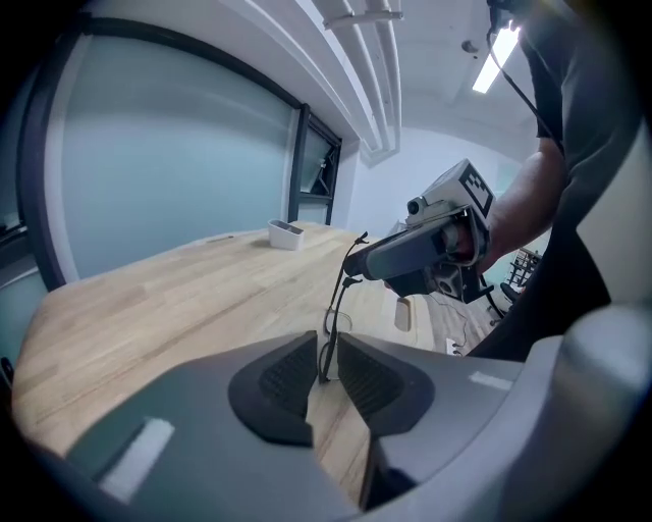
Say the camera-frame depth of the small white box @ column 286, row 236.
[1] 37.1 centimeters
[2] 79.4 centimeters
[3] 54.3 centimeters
[3] 54.3 centimeters
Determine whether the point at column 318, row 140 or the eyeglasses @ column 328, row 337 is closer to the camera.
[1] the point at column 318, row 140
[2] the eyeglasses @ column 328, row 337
[2] the eyeglasses @ column 328, row 337
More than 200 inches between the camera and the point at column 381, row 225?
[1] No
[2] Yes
[1] No
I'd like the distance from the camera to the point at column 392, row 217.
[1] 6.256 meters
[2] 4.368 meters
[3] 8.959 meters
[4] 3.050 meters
[4] 3.050 meters
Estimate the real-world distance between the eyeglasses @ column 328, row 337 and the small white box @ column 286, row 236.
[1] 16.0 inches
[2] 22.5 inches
[1] 16.0 inches
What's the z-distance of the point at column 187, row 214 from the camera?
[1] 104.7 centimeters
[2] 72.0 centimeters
[2] 72.0 centimeters
